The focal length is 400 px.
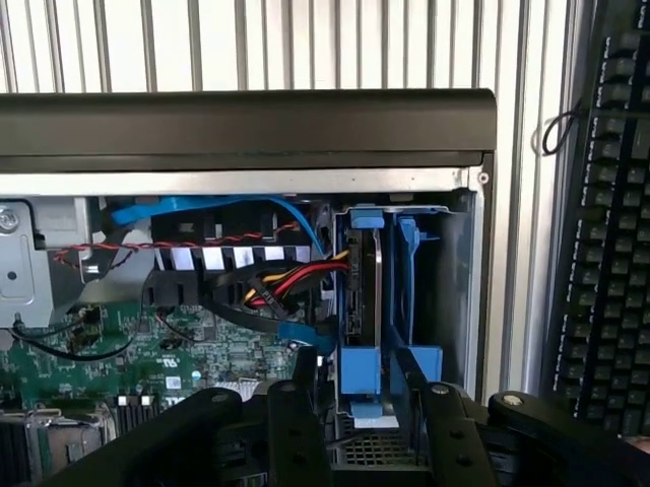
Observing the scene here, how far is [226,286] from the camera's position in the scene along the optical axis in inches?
10.68

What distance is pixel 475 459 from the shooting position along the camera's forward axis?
0.248ft

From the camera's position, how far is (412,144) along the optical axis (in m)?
0.185

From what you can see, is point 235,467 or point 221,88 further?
point 221,88

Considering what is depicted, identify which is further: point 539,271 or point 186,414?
point 539,271

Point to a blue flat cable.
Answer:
[188, 204]

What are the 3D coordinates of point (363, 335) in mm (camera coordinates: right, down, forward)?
(21, 48, 220)

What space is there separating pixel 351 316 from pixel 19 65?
0.361 meters

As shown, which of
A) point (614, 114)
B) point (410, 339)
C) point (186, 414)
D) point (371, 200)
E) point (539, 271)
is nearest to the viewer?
point (186, 414)

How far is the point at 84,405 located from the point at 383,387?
0.980 feet

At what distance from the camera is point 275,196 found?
23.4cm

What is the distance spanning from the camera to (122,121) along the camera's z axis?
0.603 ft

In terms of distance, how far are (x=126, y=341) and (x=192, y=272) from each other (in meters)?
0.142

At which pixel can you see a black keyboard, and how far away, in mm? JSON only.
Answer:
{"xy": [609, 203], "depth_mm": 328}

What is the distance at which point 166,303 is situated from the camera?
0.909ft

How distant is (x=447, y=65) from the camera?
35.1 cm

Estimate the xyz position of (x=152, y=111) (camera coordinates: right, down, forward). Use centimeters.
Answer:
(-8.0, -6.3, 18.4)

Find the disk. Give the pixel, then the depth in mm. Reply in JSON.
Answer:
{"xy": [358, 284], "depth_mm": 215}

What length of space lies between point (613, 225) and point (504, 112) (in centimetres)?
13.5

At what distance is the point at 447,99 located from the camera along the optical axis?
0.185 m
